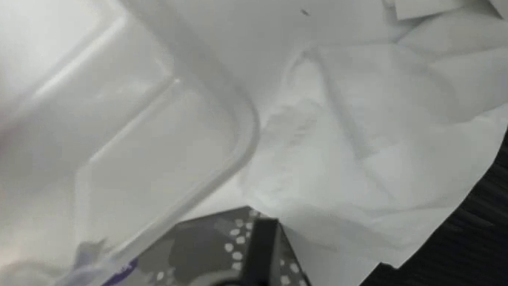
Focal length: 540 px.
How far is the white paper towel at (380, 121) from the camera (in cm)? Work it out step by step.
Real size ≈ 11.2 cm
Endpoints: (284, 86), (492, 162)
Size in the image = √((492 − 284)² + (162 − 86)²) = 221 px
Depth = focal length × real size ÷ size in the image = 540 × 11.2 ÷ 221 = 27.4 cm
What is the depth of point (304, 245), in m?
0.334
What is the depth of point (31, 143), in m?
0.246
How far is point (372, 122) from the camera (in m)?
0.296
